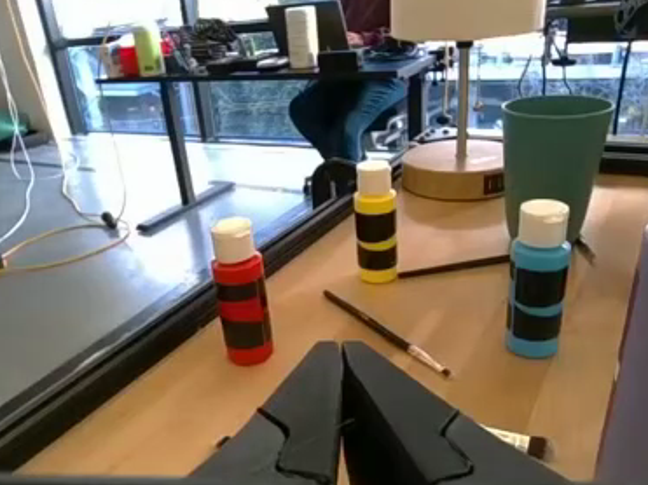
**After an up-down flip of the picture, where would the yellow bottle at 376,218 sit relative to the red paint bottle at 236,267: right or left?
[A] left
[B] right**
B

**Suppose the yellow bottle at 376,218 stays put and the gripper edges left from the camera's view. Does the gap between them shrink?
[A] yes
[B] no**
B

